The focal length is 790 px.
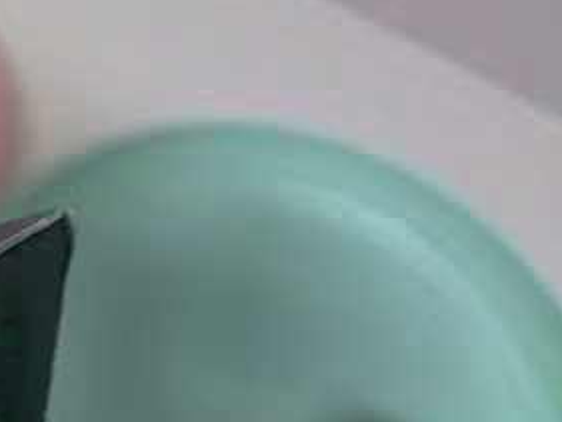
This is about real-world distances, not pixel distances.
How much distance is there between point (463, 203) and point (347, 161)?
6.0cm

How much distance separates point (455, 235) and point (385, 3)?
157 mm

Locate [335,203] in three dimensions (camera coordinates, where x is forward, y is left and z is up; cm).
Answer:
(27.6, -1.9, 0.3)

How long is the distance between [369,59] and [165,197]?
0.144m

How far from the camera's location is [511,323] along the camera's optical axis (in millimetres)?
268

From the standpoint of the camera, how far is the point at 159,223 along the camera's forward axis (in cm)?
24.4

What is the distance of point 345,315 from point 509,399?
58mm

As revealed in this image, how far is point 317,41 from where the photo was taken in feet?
1.138

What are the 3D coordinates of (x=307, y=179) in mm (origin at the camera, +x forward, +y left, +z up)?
(275, -9, 11)

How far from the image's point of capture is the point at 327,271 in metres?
0.261

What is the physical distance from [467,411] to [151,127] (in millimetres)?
140

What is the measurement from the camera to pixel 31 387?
3.32 inches

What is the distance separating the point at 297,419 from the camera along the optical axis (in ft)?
0.737

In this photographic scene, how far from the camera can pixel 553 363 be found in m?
0.260

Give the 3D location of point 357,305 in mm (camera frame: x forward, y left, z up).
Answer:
(257, -24, -30)

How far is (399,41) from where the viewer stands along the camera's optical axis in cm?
37.1

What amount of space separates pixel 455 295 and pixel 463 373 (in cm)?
2.8

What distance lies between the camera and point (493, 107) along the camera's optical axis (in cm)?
36.4
